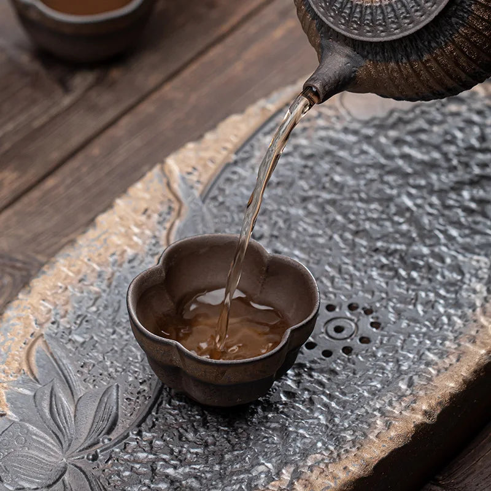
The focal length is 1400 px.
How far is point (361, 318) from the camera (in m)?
0.530
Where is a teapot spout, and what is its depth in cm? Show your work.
Pixel: (334, 70)
Opposite edges: (317, 94), (350, 48)
Span in the image = sqrt((350 - 317)^2 + (94 - 48)^2) = 57 px
Physical span: about 1.9 cm
Depth = focal length * physical span / span in the image = 1400 * 1.9 / 57 = 46.7 cm
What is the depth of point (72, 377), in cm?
50.9
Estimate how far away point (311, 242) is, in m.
0.561
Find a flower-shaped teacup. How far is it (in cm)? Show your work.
Pixel: (210, 276)
Opposite edges: (132, 326), (318, 305)
Span in the image = sqrt((318 - 132)^2 + (326 - 305)^2) = 187 px
Physical span: about 6.6 cm
Depth = focal length * physical span / span in the image = 1400 * 6.6 / 187 = 49.4 cm
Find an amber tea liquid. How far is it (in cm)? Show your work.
Pixel: (204, 319)
Opposite edges: (155, 319), (285, 330)
Span in the image = sqrt((285 - 155)^2 + (330 - 319)^2) = 130 px
Physical span: about 4.7 cm
Depth = focal length * physical span / span in the image = 1400 * 4.7 / 130 = 50.6 cm
